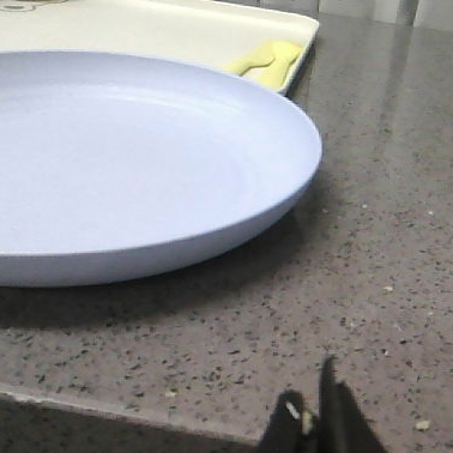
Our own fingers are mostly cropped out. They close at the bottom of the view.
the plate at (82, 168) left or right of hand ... Left.
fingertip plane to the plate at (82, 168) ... 7.7 inches.
